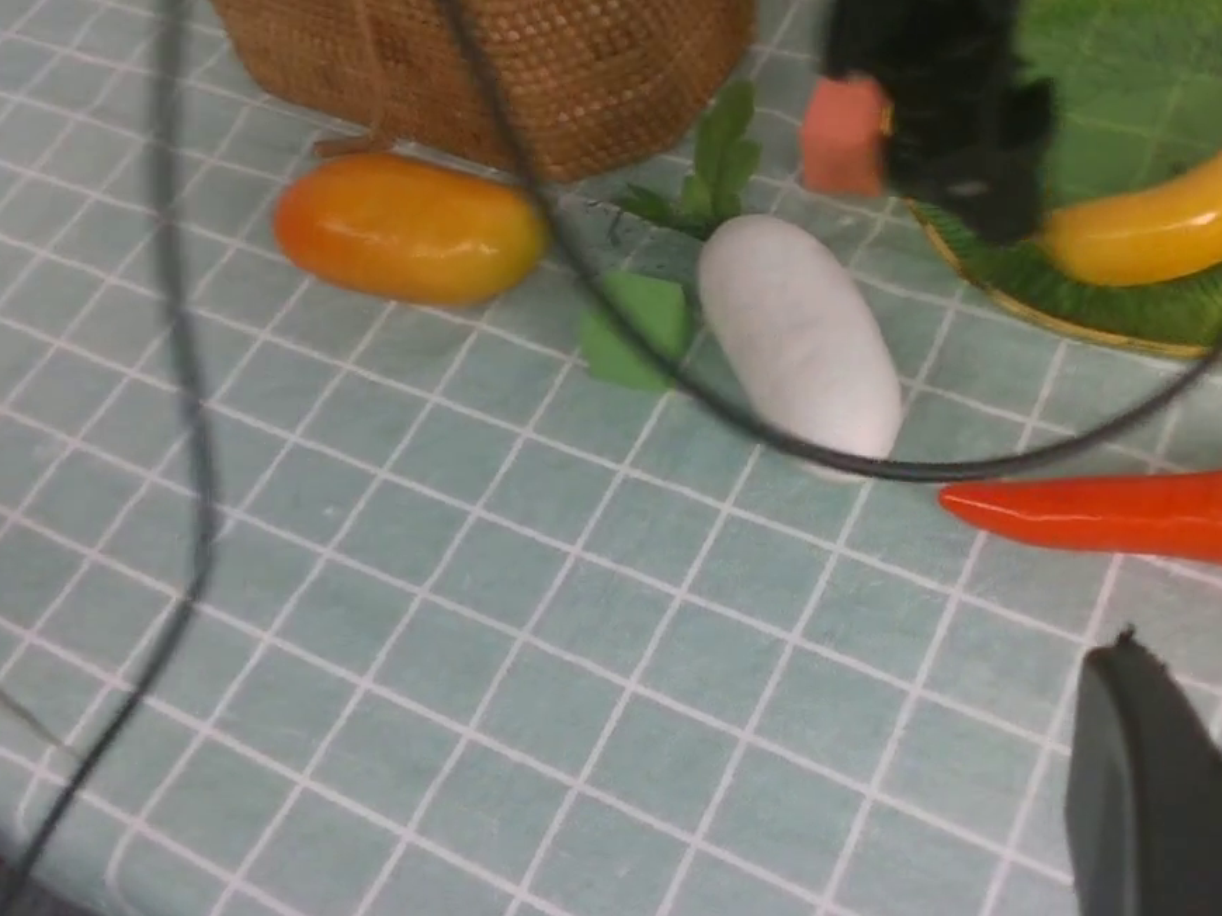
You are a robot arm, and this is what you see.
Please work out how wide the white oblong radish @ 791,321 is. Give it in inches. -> 2.2 in
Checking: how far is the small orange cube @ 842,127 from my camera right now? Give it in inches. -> 21.9 in
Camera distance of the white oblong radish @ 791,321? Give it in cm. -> 48.2 cm
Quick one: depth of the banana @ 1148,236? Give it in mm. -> 489 mm
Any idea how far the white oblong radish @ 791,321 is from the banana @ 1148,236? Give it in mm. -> 141 mm
